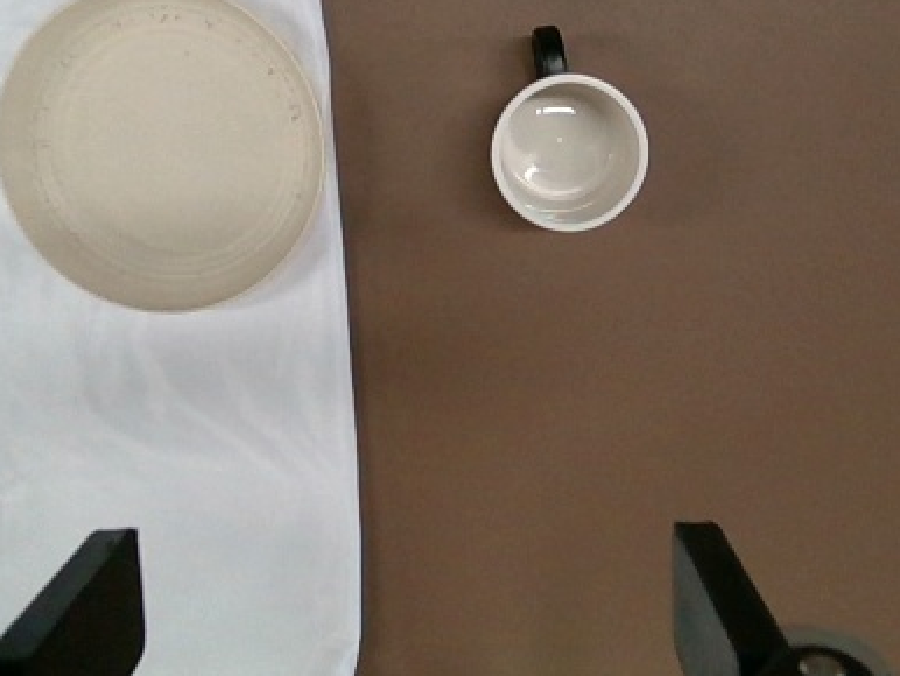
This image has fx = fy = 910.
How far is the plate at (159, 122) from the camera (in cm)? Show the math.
True size ≈ 22.4 cm
Edges: (41, 28), (277, 264)
Size in the image = √((277 - 41)² + (264 - 28)²) = 334 px
Depth = focal length · true size / size in the image = 910 · 22.4 / 334 = 61.0 cm
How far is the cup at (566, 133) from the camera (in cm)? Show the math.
True size ≈ 10.3 cm
Edges: (505, 197), (612, 86)
Size in the image = √((612 - 505)² + (197 - 86)²) = 154 px
Depth = focal length · true size / size in the image = 910 · 10.3 / 154 = 60.9 cm
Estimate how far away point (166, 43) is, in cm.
61.0
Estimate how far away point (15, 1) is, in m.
0.61
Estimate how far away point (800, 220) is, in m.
0.63
